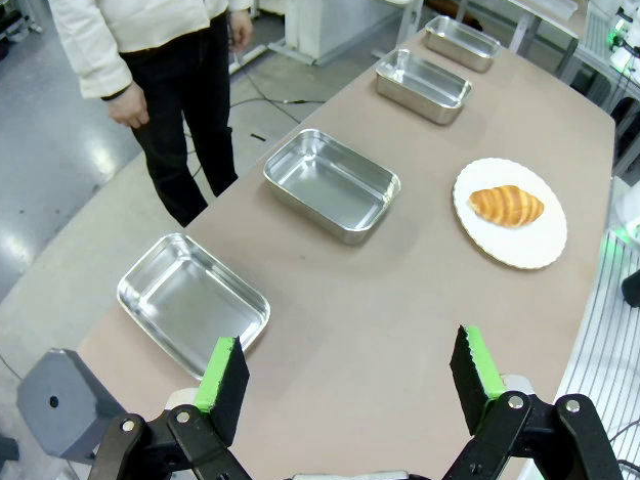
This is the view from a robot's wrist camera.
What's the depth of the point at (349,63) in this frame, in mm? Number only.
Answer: 2177
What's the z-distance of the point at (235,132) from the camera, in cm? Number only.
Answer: 185.5
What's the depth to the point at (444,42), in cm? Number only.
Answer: 78.0
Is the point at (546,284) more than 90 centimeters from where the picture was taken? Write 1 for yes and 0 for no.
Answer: 0
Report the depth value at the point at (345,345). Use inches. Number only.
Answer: 18.4
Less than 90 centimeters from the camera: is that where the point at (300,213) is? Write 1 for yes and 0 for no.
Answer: 1
